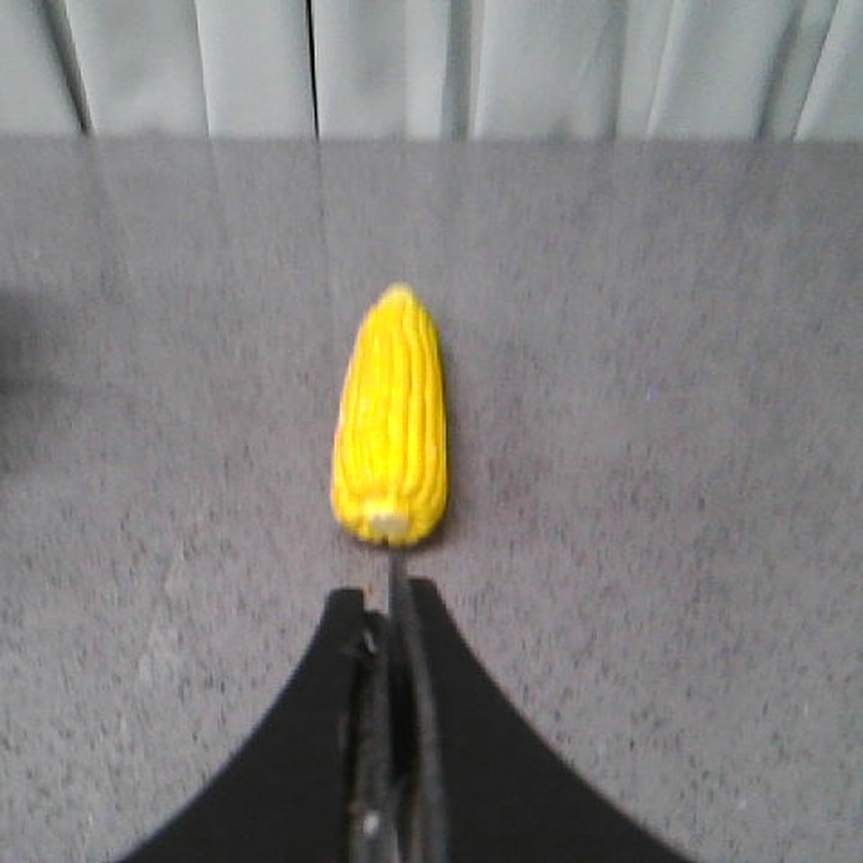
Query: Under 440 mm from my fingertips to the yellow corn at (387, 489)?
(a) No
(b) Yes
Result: b
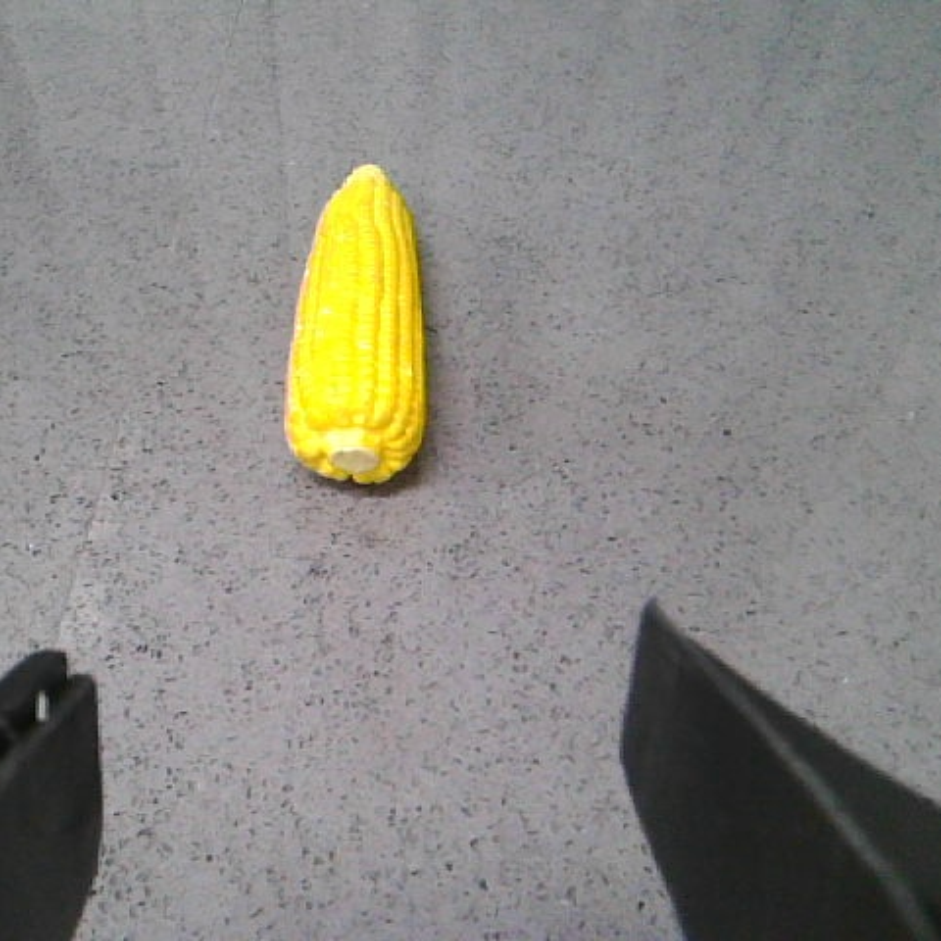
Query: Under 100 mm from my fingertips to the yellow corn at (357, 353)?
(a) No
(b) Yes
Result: a
